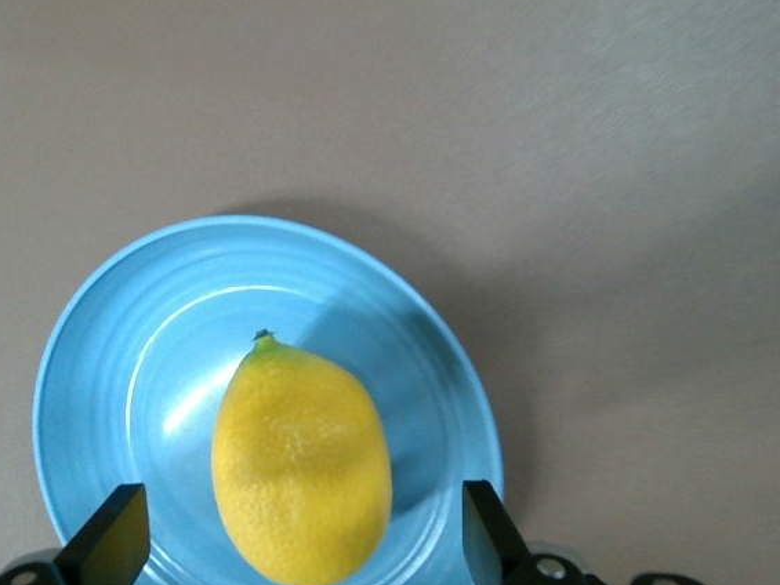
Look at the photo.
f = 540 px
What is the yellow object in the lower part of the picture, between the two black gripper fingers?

A lemon

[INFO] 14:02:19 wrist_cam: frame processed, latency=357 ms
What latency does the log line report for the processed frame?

The log reports a latency of 357 ms.

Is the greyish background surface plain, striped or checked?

Plain

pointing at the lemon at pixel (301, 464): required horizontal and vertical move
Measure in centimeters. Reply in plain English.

Translate 0.1 cm to the left and 0.8 cm up.

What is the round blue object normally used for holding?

Food

